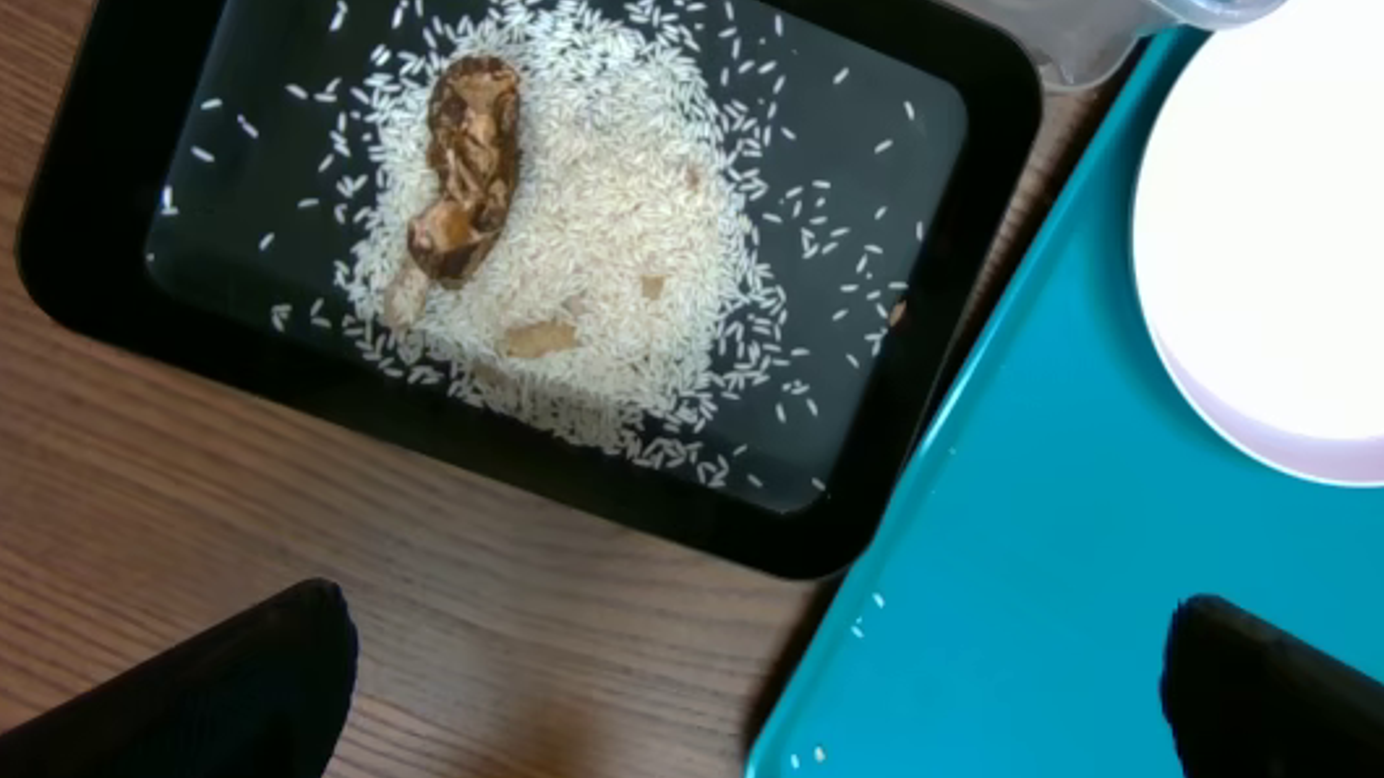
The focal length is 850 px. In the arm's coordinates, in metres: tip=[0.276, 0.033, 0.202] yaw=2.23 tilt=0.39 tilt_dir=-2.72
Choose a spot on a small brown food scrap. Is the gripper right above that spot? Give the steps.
Small brown food scrap: at (536, 340)
Spot straight below the gripper: (701, 376)
Gap right in the image ≈ -0.057 m
Gap up in the image ≈ 0.013 m
Image right, in the arm's axes = (cos(yaw), sin(yaw)) = (cos(2.23), sin(2.23)) = (-0.612, 0.790)
Image up, in the arm's axes = (-sin(yaw), cos(yaw)) = (-0.790, -0.612)
Move = gap right × image right + gap up × image up = -0.057 × (-0.612, 0.790) + 0.013 × (-0.790, -0.612) = (0.025, -0.053) m
Goal = tip + move = (0.276, 0.033) + (0.025, -0.053) = (0.301, -0.020) m
Length of the move = √(0.025² + (-0.053)²) = 0.059 m
Lined up (within 0.02 m)? 0.059 ≥ 0.02, so no
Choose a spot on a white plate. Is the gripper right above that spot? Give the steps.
White plate: at (1367, 212)
Spot straight below the gripper: (701, 376)
Gap right in the image ≈ 0.245 m
Gap up in the image ≈ 0.063 m
Image right, in the arm's axes = (cos(yaw), sin(yaw)) = (cos(2.23), sin(2.23)) = (-0.612, 0.790)
Image up, in the arm's axes = (-sin(yaw), cos(yaw)) = (-0.790, -0.612)
Move = gap right × image right + gap up × image up = 0.245 × (-0.612, 0.790) + 0.063 × (-0.790, -0.612) = (-0.200, 0.155) m
Goal = tip + move = (0.276, 0.033) + (-0.200, 0.155) = (0.076, 0.188) m
Length of the move = √((-0.200)² + 0.155²) = 0.253 m
Lined up (within 0.02 m)? 0.253 ≥ 0.02, so no
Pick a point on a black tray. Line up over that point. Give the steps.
Black tray: at (160, 283)
Spot straight below the gripper: (701, 376)
Gap right in the image ≈ -0.182 m
Gap up in the image ≈ 0.031 m
Image right, in the arm's axes = (cos(yaw), sin(yaw)) = (cos(2.23), sin(2.23)) = (-0.612, 0.790)
Image up, in the arm's axes = (-sin(yaw), cos(yaw)) = (-0.790, -0.612)
Move = gap right × image right + gap up × image up = -0.182 × (-0.612, 0.790) + 0.031 × (-0.790, -0.612) = (0.087, -0.163) m
Goal = tip + move = (0.276, 0.033) + (0.087, -0.163) = (0.363, -0.130) m
Length of the move = √(0.087² + (-0.163)²) = 0.185 m
Lined up before the move (within 0.02 m)? 0.185 ≥ 0.02, so no
